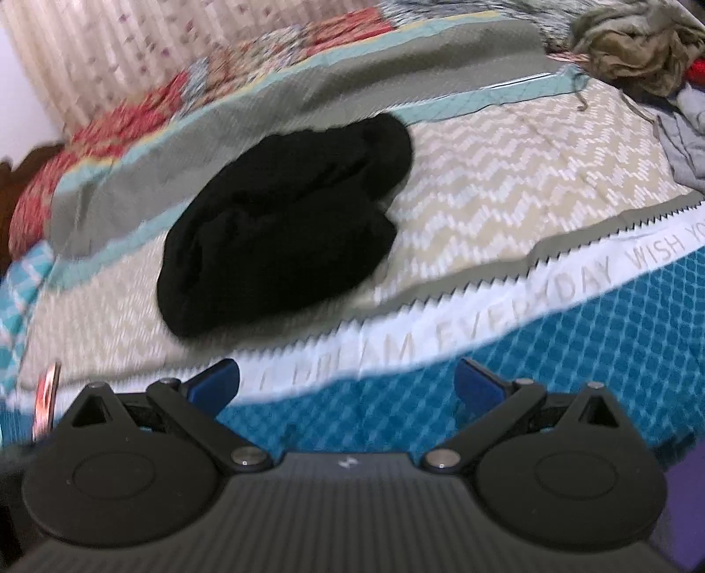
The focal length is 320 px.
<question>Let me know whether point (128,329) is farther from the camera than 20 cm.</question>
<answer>Yep.</answer>
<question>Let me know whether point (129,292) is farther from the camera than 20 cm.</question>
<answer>Yep.</answer>
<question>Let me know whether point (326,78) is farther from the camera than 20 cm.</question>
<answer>Yep.</answer>
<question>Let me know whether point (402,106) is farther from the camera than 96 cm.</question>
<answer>Nope.</answer>
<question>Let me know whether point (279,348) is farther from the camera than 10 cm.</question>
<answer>Yep.</answer>
